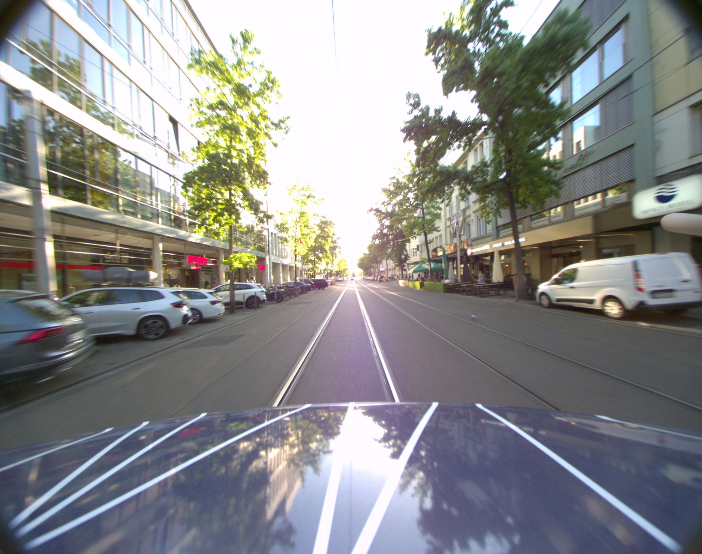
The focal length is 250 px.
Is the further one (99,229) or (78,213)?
(99,229)

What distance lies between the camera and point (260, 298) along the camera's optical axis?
49.0ft

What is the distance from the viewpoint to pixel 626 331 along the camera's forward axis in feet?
21.0

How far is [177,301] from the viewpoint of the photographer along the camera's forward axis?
771 cm

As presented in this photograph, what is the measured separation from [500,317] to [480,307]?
2645 millimetres

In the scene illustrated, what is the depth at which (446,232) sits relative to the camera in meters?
33.3

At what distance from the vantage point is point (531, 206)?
39.1 ft

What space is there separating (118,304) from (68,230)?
4909mm

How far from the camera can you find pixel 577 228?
11206 millimetres

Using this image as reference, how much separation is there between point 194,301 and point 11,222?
6006 millimetres

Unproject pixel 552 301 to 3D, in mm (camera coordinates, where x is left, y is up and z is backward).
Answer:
(-7735, -831, -9546)

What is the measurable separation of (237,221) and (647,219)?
1642cm

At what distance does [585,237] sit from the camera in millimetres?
11496

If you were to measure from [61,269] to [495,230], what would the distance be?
28137 millimetres

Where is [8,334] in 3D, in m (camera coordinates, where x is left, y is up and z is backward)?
(4.85, -0.77, -3.48)

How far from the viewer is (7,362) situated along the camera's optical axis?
3.41 metres

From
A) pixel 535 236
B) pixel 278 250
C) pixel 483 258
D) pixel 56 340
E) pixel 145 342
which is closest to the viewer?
pixel 56 340

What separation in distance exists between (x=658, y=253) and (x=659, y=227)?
108 centimetres

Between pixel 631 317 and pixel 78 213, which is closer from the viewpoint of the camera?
pixel 631 317

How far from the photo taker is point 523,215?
18.2 meters

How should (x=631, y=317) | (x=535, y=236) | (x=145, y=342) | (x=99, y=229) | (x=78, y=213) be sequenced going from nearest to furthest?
(x=145, y=342) < (x=631, y=317) < (x=78, y=213) < (x=99, y=229) < (x=535, y=236)

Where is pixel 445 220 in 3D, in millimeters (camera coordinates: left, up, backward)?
(-12630, 8089, -33592)

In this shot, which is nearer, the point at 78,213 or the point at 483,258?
the point at 78,213
